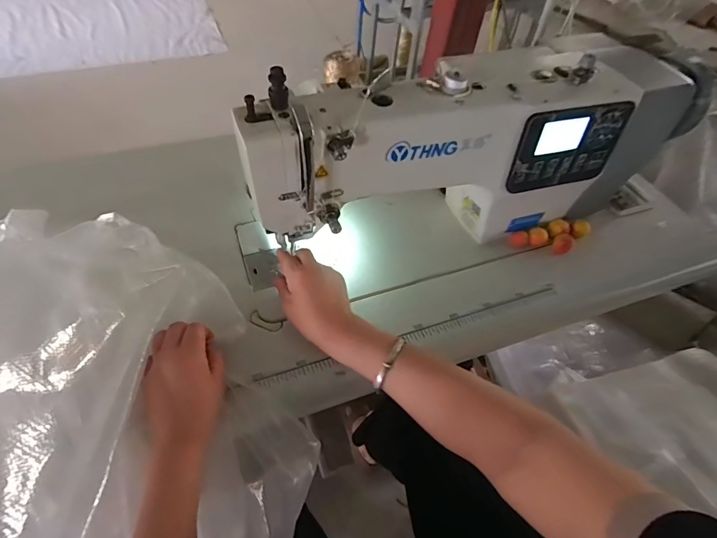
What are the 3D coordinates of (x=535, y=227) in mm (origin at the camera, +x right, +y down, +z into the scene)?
(257, -61, 609)

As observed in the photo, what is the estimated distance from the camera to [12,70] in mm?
1976

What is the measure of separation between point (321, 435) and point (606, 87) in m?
0.905

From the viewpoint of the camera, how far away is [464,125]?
443 mm

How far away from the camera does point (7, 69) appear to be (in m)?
1.974

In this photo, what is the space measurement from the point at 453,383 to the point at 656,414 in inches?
24.35

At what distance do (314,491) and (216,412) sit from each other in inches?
27.02

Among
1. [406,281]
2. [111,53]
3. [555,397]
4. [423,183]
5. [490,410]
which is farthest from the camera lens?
[111,53]

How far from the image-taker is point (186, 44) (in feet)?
7.515

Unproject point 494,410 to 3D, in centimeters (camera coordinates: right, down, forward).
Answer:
(12.3, 12.9, 38.4)

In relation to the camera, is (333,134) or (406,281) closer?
(333,134)

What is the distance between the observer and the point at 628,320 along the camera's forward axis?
111.0 centimetres

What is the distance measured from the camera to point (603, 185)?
2.056ft

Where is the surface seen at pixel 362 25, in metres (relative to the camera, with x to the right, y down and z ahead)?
(0.017, -1.125, 1.897)

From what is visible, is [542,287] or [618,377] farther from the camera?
[618,377]

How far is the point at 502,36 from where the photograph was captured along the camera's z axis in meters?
0.987

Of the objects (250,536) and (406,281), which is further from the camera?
(406,281)

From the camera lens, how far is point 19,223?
461mm

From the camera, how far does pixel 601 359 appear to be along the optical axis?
0.968 metres

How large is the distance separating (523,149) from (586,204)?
251 millimetres

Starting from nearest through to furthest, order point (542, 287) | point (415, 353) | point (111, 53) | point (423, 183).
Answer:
point (415, 353) → point (423, 183) → point (542, 287) → point (111, 53)

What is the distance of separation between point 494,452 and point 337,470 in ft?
2.381

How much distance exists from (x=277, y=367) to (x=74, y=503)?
213mm
